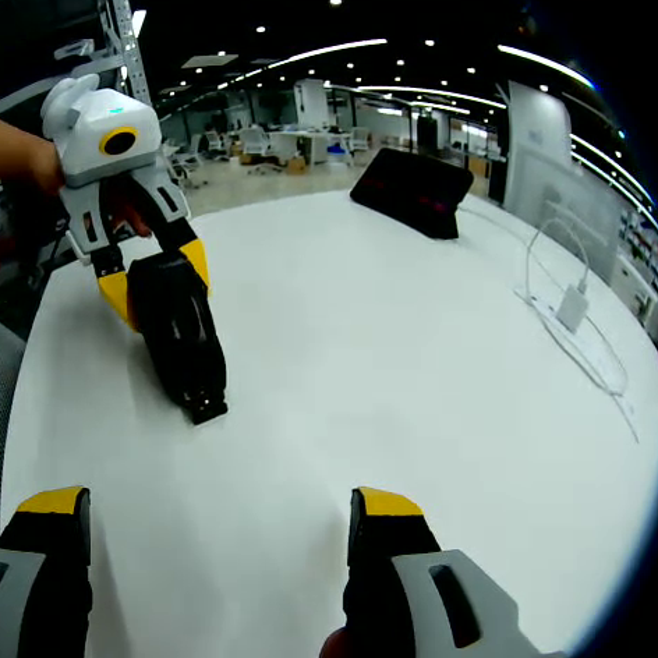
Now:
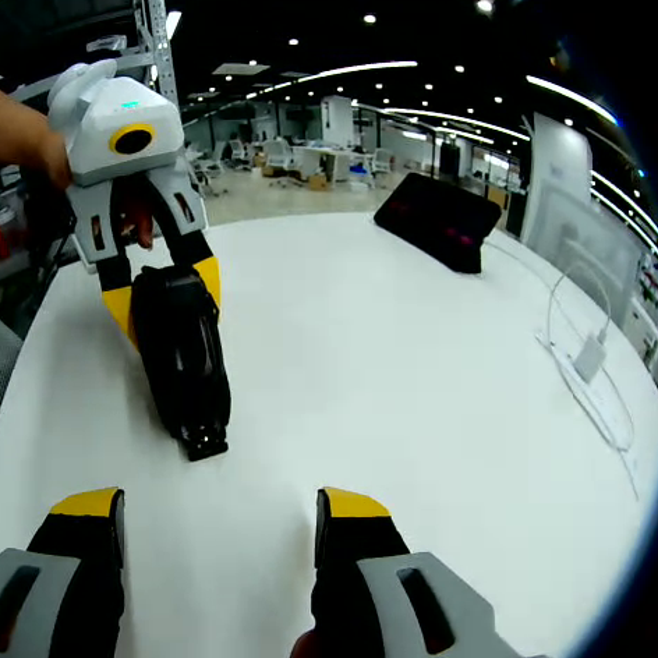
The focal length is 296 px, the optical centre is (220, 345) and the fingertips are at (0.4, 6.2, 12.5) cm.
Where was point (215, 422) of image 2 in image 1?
[214, 386]
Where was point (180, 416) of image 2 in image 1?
[181, 382]
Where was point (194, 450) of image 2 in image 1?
[197, 413]
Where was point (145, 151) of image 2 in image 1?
[130, 151]
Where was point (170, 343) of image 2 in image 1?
[167, 314]
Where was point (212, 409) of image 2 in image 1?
[210, 374]
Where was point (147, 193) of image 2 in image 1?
[132, 189]
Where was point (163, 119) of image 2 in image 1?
[144, 121]
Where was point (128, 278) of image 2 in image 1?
[122, 265]
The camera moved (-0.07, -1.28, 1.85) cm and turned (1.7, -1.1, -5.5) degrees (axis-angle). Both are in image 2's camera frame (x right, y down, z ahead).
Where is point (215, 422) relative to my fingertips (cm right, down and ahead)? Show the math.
In image 1: (214, 386)
Lens distortion: too large to triangulate
Estimated depth ~ 16.2 cm
Right of the camera ~ -0.3 cm
Down from the camera ~ 4.4 cm
From the fingertips = (right, down, depth) - fingertips = (-0.3, 4.4, 16.2) - (0.4, 6.2, 12.5) = (-0.7, -1.8, 3.7) cm
Between the fingers? no
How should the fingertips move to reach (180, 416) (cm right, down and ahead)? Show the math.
In image 1: (181, 382)
Lens distortion: small
Corrected for the turn = (181, 382) rotated by (-1.7, 1.1, 5.5) degrees = (183, 387)
Parallax in y = 387 - 416 = -29 px
Pixels from centre = 387 - 345 = 42 px
Depth = (focal length * move down - pixels from centre * move ahead) / parallax = (296 * (-1.28) - 42 * 1.85) / (-29) = (-378.88 - 77.7) / (-29) = -456.58 / (-29) = 15.7 cm
Right of the camera = (x - centre x) * depth / focal length = (180 - 220) * 15.7 / 296 = -2.1 cm
Down from the camera = (y - centre y) * depth / focal length = (416 - 345) * 15.7 / 296 = 3.8 cm
From the fingertips = (right, down, depth) - fingertips = (-2.1, 3.8, 15.7) - (0.4, 6.2, 12.5) = (-2.5, -2.4, 3.2) cm
Between the fingers? no
